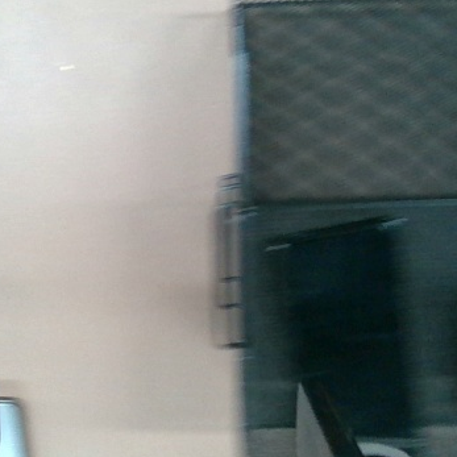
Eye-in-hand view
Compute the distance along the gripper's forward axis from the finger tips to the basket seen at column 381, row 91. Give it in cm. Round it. 26
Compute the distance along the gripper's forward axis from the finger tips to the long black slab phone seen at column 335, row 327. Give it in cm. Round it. 14
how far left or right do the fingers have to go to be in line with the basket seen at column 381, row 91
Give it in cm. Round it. 17 right
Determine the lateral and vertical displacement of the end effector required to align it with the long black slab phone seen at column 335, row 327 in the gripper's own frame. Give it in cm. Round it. 10 right, 3 down
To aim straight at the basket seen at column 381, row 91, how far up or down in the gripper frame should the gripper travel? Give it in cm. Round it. 13 up
